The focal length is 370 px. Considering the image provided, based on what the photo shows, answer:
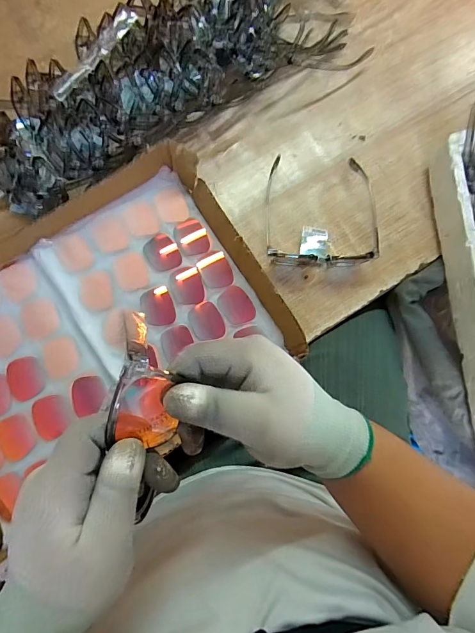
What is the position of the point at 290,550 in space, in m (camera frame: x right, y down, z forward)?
(0.042, 0.185, 0.296)

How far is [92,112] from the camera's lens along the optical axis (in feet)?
1.468

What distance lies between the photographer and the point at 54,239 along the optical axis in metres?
0.470

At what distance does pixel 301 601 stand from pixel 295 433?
0.462 ft

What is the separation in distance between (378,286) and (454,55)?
39.0cm

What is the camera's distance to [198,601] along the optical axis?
26.9cm

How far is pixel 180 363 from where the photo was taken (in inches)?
9.40

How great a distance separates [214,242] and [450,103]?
421mm

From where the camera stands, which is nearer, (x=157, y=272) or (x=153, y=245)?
(x=157, y=272)

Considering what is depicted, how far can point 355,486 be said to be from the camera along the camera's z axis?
282 millimetres

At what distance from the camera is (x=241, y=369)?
237mm

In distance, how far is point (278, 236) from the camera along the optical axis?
1.681ft

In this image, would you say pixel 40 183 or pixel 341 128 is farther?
pixel 341 128

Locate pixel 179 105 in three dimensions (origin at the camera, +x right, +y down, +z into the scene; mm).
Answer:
(-71, -258, 456)

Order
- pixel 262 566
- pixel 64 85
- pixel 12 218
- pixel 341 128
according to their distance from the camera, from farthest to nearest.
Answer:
pixel 341 128 → pixel 12 218 → pixel 64 85 → pixel 262 566

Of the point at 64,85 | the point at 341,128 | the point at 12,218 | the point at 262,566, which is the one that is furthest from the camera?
the point at 341,128

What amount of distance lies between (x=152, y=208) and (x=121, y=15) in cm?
22.2

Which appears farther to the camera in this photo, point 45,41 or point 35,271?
point 45,41

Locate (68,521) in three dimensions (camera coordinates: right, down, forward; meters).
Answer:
(-0.090, 0.110, 0.200)

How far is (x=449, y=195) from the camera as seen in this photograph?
0.482 m

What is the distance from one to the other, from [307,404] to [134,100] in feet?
1.438

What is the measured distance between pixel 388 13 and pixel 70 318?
0.650 metres

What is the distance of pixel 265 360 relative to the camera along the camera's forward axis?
0.240m
